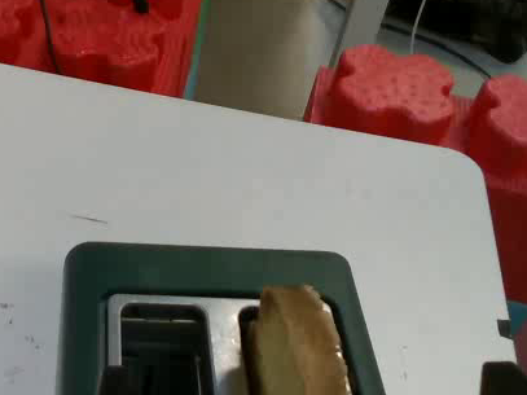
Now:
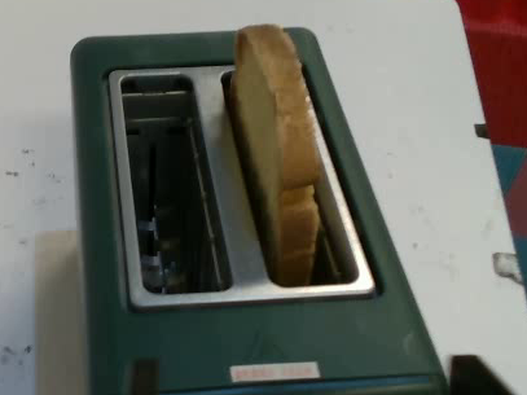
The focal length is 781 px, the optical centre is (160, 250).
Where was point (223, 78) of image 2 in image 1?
[241, 316]
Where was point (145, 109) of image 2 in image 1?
[146, 333]
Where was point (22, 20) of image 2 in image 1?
[18, 145]
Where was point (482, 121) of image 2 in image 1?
[505, 314]
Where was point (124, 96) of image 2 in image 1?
[124, 322]
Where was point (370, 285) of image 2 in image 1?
out of view
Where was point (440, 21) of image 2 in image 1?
[463, 190]
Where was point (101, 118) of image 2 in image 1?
[94, 357]
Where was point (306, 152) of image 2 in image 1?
out of view
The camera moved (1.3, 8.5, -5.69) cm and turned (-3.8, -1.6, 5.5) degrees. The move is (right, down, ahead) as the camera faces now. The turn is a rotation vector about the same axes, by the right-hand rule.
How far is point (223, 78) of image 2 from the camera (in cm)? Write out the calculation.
Same point in image 1: (241, 316)
Lens distortion: small
Corrected for the turn = (241, 316) rotated by (3.8, 1.6, -5.5) degrees = (266, 255)
Parallax in y = 255 - 78 = 177 px
Pixels from centre = 255 - 250 = 5 px
Depth = (focal length × move down - pixels from centre × move ahead) / parallax = (781 × 8.5 - 5 × (-5.69)) / 177 = (6638.5 - (-28.45)) / 177 = 6666.95 / 177 = 37.7 cm
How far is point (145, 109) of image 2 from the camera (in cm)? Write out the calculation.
Same point in image 1: (146, 333)
Lens distortion: small
Corrected for the turn = (146, 333) rotated by (3.8, 1.6, -5.5) degrees = (173, 281)
Parallax in y = 281 - 109 = 172 px
Pixels from centre = 281 - 250 = 31 px
Depth = (focal length × move down - pixels from centre × move ahead) / parallax = (781 × 8.5 - 31 × (-5.69)) / 172 = (6638.5 - (-176.39)) / 172 = 6814.89 / 172 = 39.6 cm
